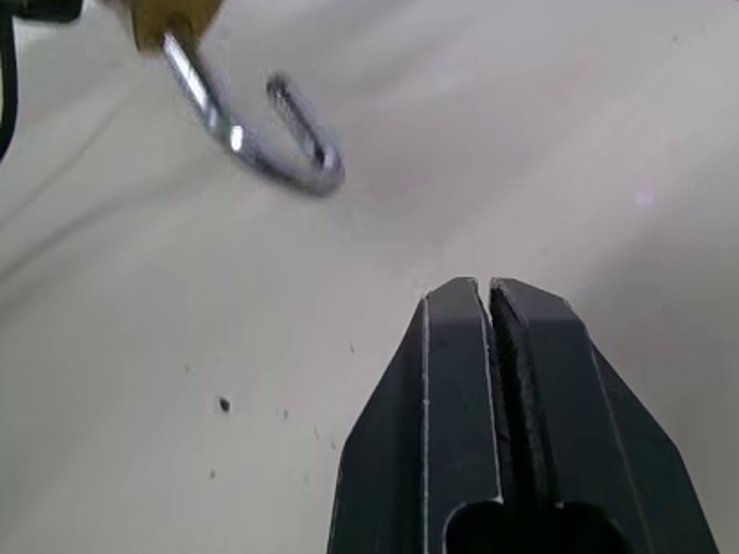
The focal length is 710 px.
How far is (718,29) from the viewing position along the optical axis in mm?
238

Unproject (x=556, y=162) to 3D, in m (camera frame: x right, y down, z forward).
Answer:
(0.060, -0.036, 0.223)

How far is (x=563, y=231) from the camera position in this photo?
0.206 metres

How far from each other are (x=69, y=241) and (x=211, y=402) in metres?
0.101

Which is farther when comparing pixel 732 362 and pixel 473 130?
pixel 473 130

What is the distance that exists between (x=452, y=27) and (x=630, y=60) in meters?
0.076

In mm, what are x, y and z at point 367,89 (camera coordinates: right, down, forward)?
(0, -72, 274)

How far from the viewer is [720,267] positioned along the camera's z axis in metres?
0.182

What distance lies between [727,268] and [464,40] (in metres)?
0.145

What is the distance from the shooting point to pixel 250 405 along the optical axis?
0.204m

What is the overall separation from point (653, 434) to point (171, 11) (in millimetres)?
127

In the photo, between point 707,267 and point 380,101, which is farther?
point 380,101

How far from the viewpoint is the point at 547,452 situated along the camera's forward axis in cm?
6.4

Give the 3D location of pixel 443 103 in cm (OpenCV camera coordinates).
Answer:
(2.7, -6.3, 25.6)

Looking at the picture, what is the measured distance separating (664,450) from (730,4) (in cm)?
23.5

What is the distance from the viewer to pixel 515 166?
0.226 metres

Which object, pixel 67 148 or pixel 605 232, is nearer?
pixel 605 232

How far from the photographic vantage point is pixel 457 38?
28.0 centimetres

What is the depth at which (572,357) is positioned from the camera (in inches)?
2.84

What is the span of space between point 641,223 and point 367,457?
0.515 feet

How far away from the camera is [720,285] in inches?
7.04
